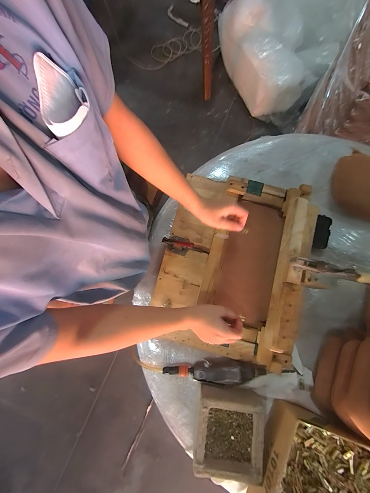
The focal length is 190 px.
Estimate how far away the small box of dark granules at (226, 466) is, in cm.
51.3
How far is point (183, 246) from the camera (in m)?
0.558
